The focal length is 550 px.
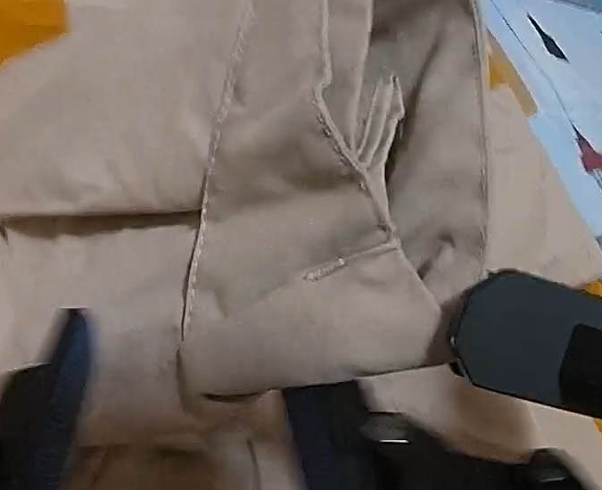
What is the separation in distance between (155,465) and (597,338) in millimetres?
167

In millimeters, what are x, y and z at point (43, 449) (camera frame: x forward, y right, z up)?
(70, -36, -31)

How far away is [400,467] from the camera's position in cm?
7.3

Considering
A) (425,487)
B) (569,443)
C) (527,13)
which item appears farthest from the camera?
(527,13)

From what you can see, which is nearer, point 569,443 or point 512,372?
point 512,372

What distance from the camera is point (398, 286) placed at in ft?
0.275

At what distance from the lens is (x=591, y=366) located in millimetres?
75

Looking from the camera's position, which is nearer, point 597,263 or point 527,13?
point 597,263

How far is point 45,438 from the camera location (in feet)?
0.234

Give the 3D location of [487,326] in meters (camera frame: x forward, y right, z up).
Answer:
(0.078, 0.028, -0.012)

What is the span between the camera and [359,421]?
0.084m

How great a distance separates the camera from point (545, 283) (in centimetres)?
7.8

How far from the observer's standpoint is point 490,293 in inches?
3.08

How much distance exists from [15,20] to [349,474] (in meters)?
0.243

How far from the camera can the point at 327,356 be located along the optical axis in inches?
3.32

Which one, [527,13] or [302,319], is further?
[527,13]

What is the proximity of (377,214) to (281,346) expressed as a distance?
1.02 inches

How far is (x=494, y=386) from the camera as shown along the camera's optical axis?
7.7cm

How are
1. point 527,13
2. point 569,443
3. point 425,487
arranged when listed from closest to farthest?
1. point 425,487
2. point 569,443
3. point 527,13

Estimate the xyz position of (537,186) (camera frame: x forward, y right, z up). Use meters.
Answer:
(0.341, 0.159, 0.034)

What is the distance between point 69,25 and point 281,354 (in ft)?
0.733

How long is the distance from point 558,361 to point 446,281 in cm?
2.3
